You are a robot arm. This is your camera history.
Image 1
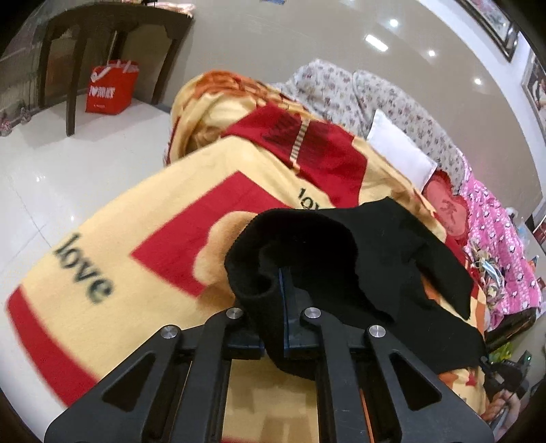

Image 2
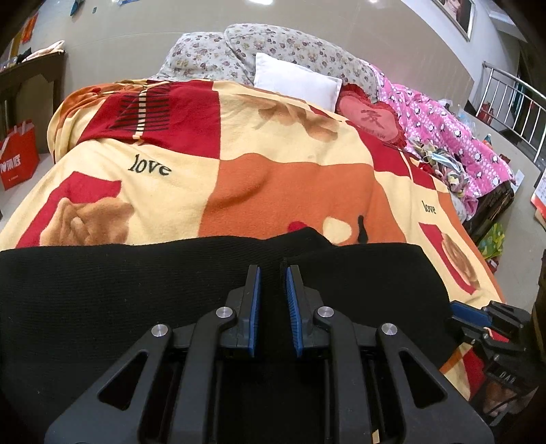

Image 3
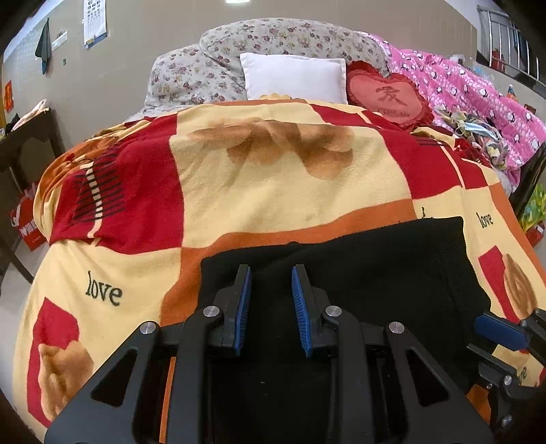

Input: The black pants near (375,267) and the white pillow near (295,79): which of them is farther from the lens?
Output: the white pillow
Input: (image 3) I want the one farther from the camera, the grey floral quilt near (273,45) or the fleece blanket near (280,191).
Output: the grey floral quilt
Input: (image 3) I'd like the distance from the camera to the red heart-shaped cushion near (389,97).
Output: 622 mm
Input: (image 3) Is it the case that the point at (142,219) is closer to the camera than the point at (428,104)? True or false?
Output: true
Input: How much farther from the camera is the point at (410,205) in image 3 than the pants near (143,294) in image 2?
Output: 84 mm
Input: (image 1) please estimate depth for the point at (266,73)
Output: 1069 mm
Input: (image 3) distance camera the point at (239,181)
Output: 197 mm
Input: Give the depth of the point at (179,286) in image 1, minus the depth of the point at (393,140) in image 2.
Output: -709 mm
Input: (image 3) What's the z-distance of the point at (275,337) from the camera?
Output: 95 mm
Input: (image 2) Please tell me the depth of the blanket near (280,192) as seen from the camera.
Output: 225 mm
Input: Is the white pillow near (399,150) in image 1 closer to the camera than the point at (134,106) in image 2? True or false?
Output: false
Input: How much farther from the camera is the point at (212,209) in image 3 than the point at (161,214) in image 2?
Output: 33 mm
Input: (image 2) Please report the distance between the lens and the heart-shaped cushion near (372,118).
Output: 821 mm
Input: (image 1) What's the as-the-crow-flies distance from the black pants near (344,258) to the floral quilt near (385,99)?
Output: 994 mm
